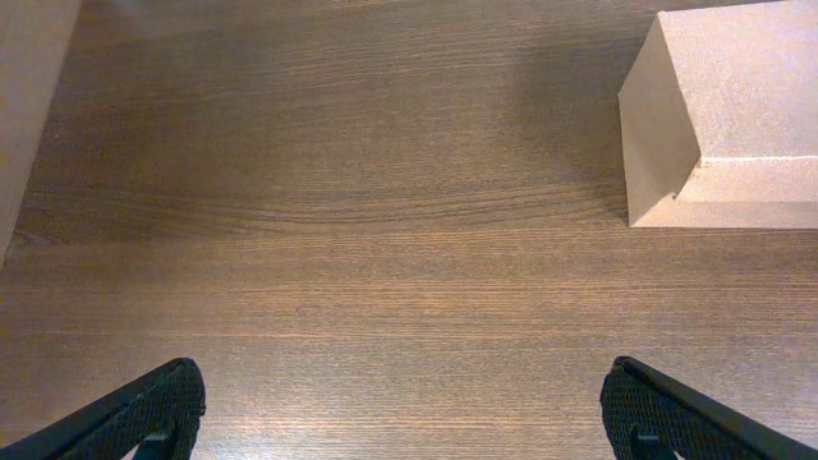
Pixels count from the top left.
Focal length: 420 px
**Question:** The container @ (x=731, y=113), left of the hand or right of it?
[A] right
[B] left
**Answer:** A

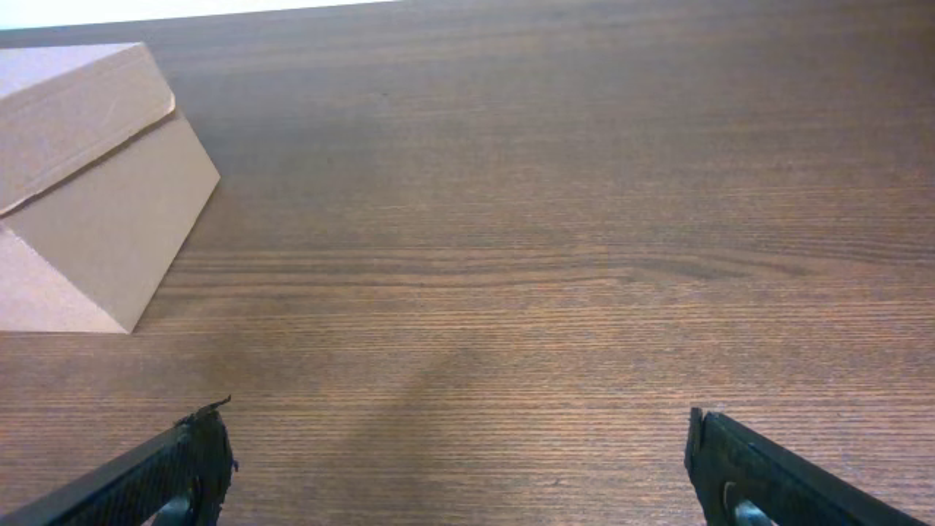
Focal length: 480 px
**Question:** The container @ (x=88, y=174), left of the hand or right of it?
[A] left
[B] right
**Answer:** A

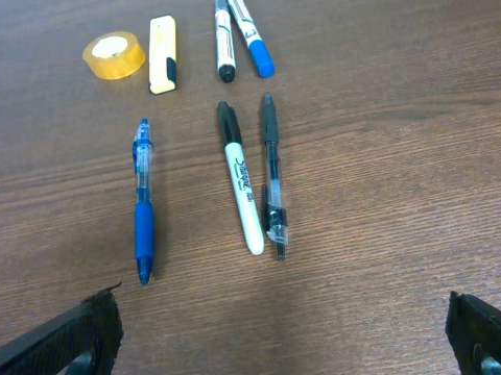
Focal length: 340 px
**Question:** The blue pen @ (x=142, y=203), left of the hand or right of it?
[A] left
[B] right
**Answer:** A

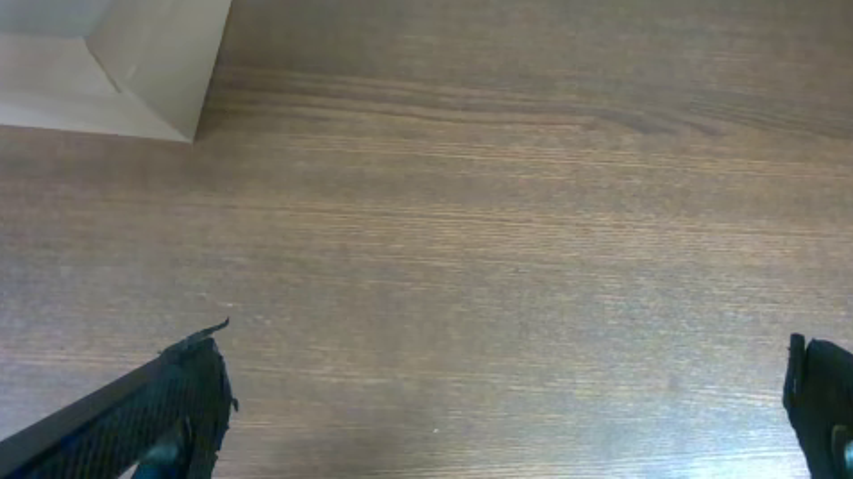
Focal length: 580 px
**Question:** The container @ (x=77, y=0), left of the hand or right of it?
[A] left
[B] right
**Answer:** A

